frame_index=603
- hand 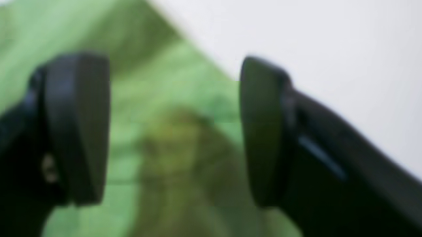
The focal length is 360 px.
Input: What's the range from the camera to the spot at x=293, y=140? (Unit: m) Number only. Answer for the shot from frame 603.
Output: 0.086
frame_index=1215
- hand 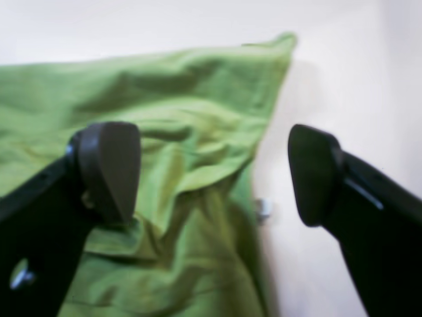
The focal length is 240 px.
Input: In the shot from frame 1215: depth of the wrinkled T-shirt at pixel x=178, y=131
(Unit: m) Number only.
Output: 0.160
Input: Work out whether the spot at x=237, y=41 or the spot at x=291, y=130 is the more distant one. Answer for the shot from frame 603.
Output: spot at x=237, y=41
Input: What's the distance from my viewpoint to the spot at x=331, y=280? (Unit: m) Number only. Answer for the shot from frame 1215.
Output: 0.145
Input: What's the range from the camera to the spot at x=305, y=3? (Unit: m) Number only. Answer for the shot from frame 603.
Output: 0.156
